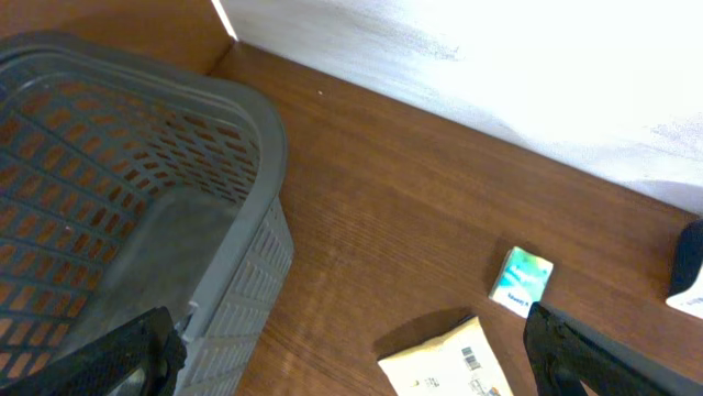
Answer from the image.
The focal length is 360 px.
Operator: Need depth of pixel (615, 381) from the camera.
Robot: About 6.2 centimetres.
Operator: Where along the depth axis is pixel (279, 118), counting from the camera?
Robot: About 25.7 centimetres.
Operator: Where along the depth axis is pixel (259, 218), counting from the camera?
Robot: About 22.7 centimetres.
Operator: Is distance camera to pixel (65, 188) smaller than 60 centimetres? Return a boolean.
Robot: True
